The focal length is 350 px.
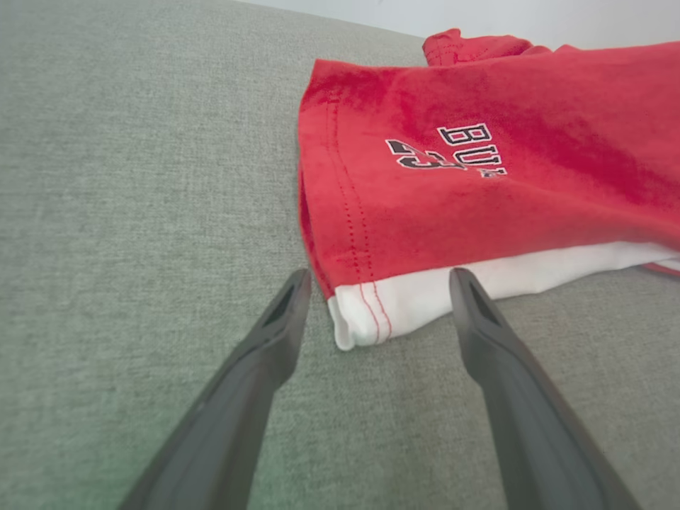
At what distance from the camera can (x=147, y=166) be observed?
147 millimetres

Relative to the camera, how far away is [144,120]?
16.4cm

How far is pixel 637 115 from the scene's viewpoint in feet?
0.526

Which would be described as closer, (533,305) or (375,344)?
(375,344)

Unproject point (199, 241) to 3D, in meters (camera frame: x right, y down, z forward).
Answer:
(-0.051, -0.005, 0.130)

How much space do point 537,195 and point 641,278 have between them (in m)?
0.088

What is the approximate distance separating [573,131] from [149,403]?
21.6cm

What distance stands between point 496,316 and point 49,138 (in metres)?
0.181

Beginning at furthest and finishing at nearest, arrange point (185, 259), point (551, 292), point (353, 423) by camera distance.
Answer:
point (551, 292), point (185, 259), point (353, 423)

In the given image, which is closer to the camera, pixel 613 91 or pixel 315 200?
pixel 315 200

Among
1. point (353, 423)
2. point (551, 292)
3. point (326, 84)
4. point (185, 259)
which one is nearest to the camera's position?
point (353, 423)

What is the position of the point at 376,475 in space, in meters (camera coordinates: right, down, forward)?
(0.011, 0.065, 0.097)

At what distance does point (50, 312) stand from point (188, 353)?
42 millimetres

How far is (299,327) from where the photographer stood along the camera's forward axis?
0.092 meters

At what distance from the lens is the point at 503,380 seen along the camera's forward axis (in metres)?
0.068

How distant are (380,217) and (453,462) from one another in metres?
0.087

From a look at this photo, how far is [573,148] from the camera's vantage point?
0.171m

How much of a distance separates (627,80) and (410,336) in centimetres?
17.3

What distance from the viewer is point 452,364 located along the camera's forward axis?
0.120 meters

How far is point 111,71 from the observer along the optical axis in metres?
0.185

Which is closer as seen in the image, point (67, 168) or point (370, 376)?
point (370, 376)

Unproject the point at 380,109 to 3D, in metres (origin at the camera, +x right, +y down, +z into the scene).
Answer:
(0.022, -0.078, 0.185)

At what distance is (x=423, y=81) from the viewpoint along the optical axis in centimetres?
18.2
